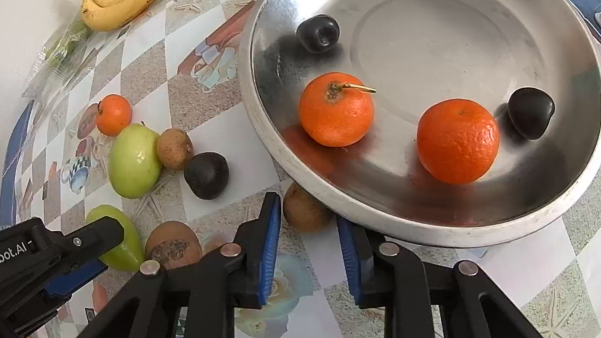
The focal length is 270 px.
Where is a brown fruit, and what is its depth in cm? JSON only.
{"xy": [303, 210], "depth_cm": 11.1}
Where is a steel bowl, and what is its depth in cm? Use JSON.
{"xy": [440, 15], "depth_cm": 15.6}
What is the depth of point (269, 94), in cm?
13.5
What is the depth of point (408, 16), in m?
0.16
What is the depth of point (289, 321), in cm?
10.8
